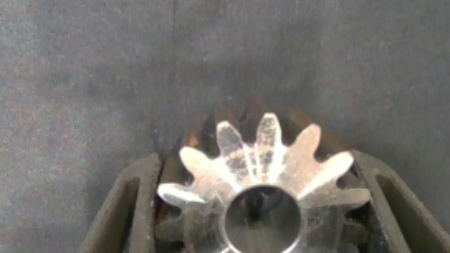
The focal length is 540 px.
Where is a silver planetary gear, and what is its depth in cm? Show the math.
Location: (263, 204)
Endpoints: (159, 187), (342, 239)
Apparent size = √((342 - 159)² + (239 - 187)²) = 190 px
Actual size ≈ 3.8 cm
Distance from the camera = focal length · actual size / apparent size = 540 · 3.8 / 190 = 10.8 cm
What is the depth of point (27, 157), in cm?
12.4
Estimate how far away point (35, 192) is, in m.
0.127
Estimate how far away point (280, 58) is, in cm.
11.8
